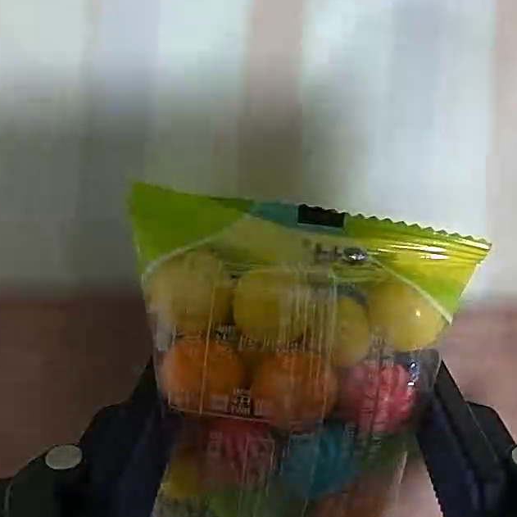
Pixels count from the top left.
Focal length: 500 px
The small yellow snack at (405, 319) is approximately one centimetre in width.
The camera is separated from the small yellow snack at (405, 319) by eight centimetres.
